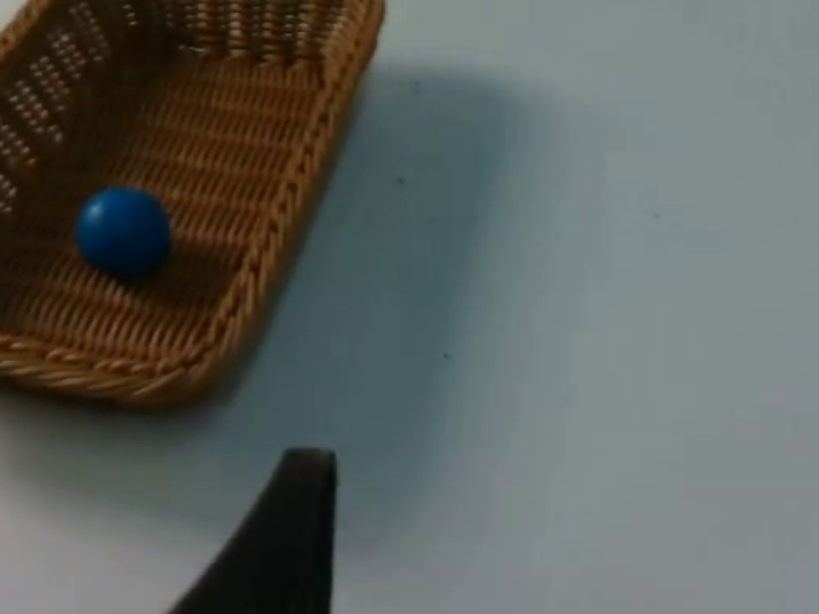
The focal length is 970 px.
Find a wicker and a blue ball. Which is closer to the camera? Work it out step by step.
Wicker: pixel (188, 72), depth ≈ 58.8 cm
Blue ball: pixel (124, 236), depth ≈ 46.7 cm
Compare the depths: 46.7 < 58.8
Closer to the camera: blue ball
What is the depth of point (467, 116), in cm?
56.8
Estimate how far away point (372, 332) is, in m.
0.474
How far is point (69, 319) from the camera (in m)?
0.473
